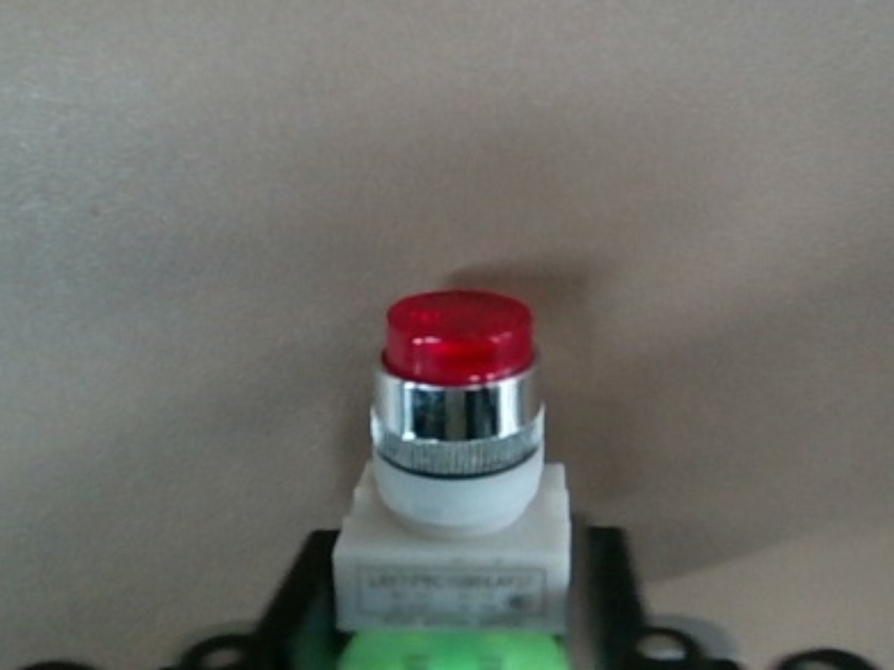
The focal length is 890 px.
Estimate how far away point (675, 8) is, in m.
0.141
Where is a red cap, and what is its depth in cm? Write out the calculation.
Location: (453, 337)
Edge pixels: (387, 338), (531, 338)
Size in the image = 531 − 387 = 144 px
Actual size ≈ 2.2 cm
Distance = focal length × actual size ÷ size in the image = 890 × 2.2 ÷ 144 = 13.6 cm
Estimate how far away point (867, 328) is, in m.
0.154
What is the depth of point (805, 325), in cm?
15.4
